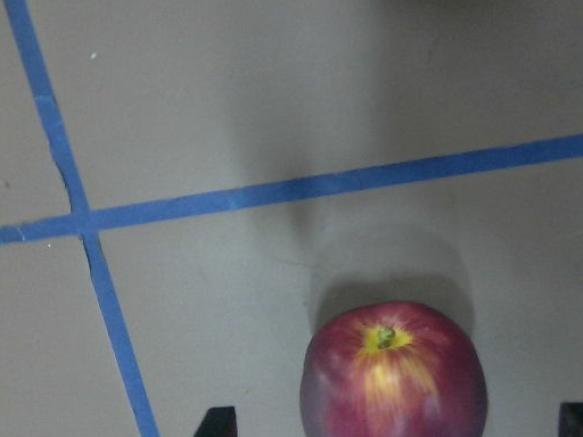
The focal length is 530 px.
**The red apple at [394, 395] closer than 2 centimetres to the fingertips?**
nope

